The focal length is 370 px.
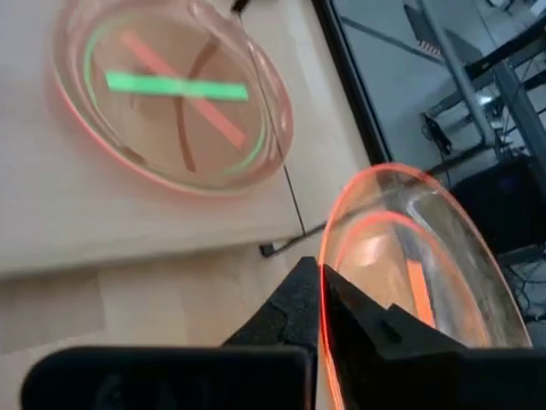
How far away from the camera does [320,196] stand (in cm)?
34.4

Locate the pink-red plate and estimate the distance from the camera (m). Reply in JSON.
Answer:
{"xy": [173, 97], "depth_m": 0.234}

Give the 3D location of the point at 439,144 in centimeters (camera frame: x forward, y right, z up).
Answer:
(236.7, 108.2, 39.5)

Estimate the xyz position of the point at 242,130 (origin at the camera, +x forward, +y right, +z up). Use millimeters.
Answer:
(257, -21, 52)

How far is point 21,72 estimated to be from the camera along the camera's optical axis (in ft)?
0.615

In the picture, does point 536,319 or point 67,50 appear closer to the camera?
point 67,50

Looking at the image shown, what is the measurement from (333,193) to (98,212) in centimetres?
22.7

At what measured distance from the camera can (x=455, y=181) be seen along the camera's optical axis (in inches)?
91.27

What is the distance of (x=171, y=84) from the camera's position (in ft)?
0.780

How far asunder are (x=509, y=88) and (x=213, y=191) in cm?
259.5

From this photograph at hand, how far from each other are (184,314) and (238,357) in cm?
21.0

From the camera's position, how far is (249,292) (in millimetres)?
264

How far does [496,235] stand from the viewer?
2037 millimetres

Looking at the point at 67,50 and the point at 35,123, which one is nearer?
the point at 35,123

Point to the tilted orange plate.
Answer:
(412, 284)

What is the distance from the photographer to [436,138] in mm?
2380

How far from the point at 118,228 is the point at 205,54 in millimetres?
144

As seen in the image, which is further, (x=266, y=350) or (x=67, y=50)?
(x=67, y=50)

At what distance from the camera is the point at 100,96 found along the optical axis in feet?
0.679
